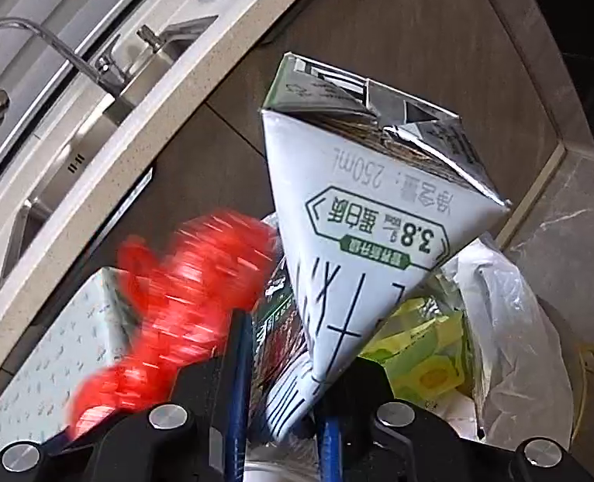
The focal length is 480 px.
If I drew a straight line from the spot at (575, 251) to the spot at (499, 37), how long would it be?
Options: 23.7 centimetres | 47.7 centimetres
-> 47.7 centimetres
Guess how far the spot at (506, 67) is from the lens.
Options: 44.9 centimetres | 156.6 centimetres | 24.0 centimetres | 83.8 centimetres
-> 83.8 centimetres
Give the depth of the spot at (471, 308) relative to the camera.
Options: 76.8 centimetres | 23.8 centimetres | 42.8 centimetres | 13.3 centimetres
-> 23.8 centimetres
What's the straight distance from the spot at (9, 239) over to the spot at (506, 67)?
Options: 394.6 centimetres | 255.0 centimetres | 106.5 centimetres | 164.8 centimetres
-> 106.5 centimetres
The spot at (256, 107) vs the spot at (575, 251), which is nearer the lens?
Options: the spot at (575, 251) | the spot at (256, 107)
-> the spot at (256, 107)
The spot at (499, 37) and the spot at (353, 289): which is further from the camera?
Options: the spot at (499, 37) | the spot at (353, 289)
-> the spot at (499, 37)
Measure the spot at (353, 289) to the spot at (256, 107), straight line.
Options: 120.4 centimetres | 61.0 centimetres
-> 61.0 centimetres
